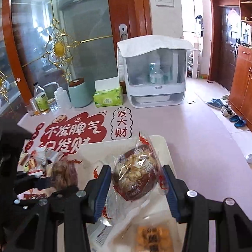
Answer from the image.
Input: Estimate depth: the round cake packet at 135,175. [inches] Round it. Number only.
Output: 4
Input: What's the z-distance of point 207,179 from the camera (inches)? Round it. Number only.
Output: 11
Input: is point 45,204 closer than 2 in to the camera
Output: no
Input: Give me the depth of point 59,98. [inches] Round it. Number only.
Output: 25
Input: Please report the distance between the lens and point 149,202. [inches] Round it. Number only.
Output: 10
